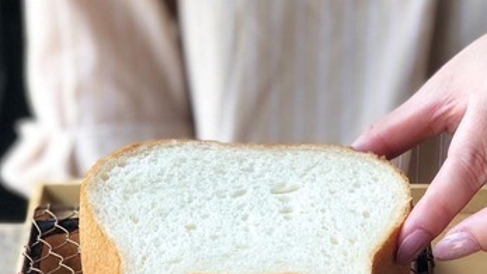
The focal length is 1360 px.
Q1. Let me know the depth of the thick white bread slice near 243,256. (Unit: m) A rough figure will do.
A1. 0.52 meters

